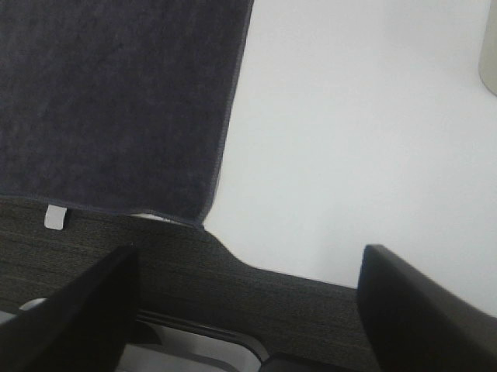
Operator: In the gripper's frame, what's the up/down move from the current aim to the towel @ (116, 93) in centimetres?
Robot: Up: 0.7 cm.
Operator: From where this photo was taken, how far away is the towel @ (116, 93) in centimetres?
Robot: 39.0 cm.
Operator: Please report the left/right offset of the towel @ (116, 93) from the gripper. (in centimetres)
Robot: Left: 12.6 cm.
